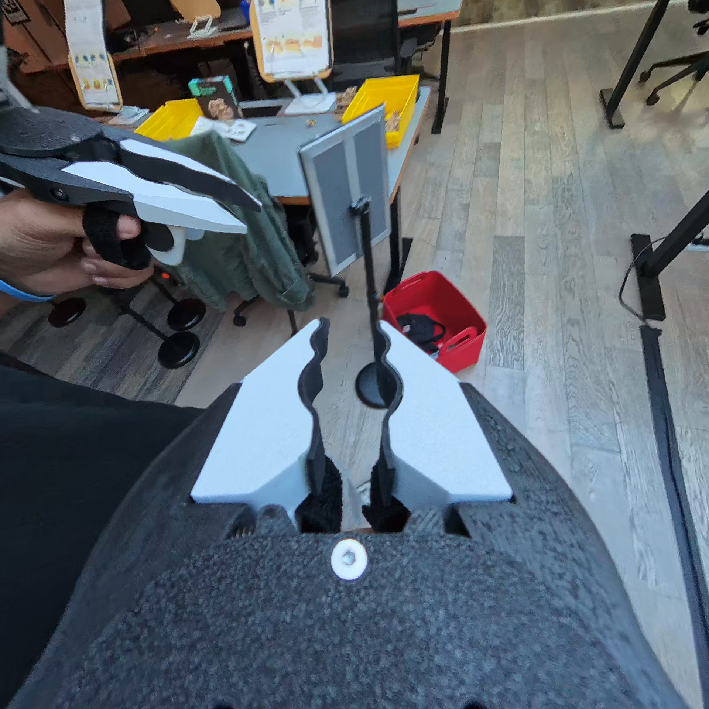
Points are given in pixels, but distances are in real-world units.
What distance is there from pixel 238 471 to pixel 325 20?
1.640m

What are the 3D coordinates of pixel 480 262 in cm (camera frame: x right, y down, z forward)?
(73.1, -53.2, 172.4)

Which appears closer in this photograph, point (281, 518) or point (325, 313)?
point (281, 518)

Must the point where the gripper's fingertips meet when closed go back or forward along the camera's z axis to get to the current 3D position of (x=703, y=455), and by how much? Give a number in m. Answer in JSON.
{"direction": "forward", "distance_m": 0.939}

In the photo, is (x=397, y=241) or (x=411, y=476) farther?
(x=397, y=241)

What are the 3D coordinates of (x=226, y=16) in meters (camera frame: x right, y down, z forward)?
(-1.045, -2.763, 2.429)

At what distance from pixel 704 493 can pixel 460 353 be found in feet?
3.087

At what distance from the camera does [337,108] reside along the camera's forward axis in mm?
1240

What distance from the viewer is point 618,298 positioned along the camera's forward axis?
1.468 meters

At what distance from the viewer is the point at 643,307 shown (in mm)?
1406

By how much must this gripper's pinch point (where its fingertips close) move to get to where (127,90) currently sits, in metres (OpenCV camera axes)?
(-2.764, -3.205, 3.479)

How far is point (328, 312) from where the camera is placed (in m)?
1.712

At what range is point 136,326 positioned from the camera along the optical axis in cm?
191.2

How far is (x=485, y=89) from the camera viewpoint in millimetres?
2746

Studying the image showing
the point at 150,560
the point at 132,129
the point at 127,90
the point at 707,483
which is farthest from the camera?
the point at 127,90

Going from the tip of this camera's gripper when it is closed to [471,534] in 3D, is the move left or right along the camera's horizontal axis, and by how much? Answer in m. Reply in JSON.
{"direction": "right", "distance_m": 0.023}

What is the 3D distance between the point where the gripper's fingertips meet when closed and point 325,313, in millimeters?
1581

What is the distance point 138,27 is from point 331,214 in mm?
3812

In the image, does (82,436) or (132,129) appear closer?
(82,436)

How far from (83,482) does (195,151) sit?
0.918 metres

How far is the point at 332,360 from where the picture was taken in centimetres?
154.6

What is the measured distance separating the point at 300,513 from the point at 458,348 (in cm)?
98.2

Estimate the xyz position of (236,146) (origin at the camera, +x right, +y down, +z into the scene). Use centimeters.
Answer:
(-51.6, -90.7, 129.7)

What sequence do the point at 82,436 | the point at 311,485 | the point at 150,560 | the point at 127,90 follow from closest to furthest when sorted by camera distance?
the point at 150,560
the point at 311,485
the point at 82,436
the point at 127,90

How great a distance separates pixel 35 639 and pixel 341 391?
4.302 ft

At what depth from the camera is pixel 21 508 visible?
0.164 metres

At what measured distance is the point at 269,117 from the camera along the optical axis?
55.06 inches
